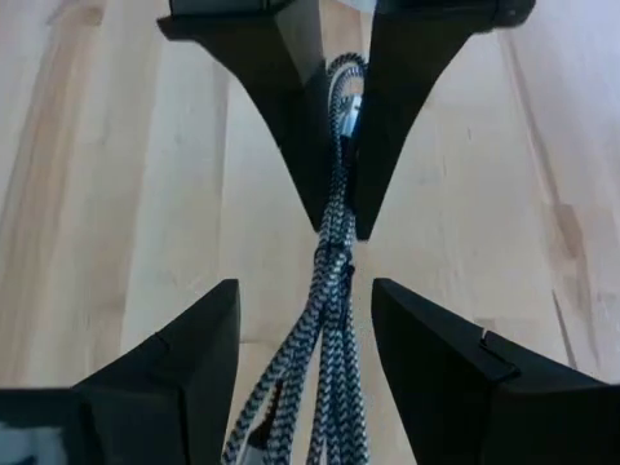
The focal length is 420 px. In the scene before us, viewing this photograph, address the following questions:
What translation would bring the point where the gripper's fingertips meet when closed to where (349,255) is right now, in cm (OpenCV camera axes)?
(1.0, -1.2, 1.5)

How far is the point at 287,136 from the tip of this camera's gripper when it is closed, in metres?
0.046

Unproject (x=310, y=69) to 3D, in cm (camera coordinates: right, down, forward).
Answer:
(0.0, -4.4, 11.4)

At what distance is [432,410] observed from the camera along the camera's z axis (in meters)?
0.081

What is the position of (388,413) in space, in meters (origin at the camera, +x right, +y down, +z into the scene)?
(0.036, 0.086, 0.202)

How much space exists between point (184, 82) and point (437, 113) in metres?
0.159

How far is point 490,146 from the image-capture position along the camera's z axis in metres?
0.260

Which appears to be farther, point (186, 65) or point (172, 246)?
point (186, 65)

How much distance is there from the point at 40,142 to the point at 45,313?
10.5 centimetres

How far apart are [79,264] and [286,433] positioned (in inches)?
6.50

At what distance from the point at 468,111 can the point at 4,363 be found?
29.4cm

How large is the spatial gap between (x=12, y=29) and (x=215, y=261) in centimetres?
22.2

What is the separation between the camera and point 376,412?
0.202m

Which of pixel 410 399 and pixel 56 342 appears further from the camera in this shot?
pixel 56 342

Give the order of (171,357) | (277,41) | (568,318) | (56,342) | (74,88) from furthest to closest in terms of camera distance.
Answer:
1. (74,88)
2. (568,318)
3. (56,342)
4. (277,41)
5. (171,357)

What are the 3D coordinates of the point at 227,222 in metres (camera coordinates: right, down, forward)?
(-0.046, -0.005, 0.230)

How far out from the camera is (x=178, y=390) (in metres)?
0.056

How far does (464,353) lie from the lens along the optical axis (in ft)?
0.239

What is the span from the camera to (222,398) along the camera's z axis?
8.3cm

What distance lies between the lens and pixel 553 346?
220 mm

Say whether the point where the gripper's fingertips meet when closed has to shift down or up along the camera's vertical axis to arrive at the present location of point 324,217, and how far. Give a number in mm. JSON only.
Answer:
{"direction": "up", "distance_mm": 23}

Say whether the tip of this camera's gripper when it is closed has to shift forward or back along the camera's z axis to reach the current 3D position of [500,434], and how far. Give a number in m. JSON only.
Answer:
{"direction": "back", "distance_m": 0.046}

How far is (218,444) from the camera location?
0.082 meters

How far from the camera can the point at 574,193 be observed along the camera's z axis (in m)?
0.252

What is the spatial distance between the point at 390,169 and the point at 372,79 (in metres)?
0.027

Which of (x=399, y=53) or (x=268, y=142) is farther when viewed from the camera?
(x=268, y=142)

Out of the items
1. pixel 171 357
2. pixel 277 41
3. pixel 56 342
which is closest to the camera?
pixel 171 357
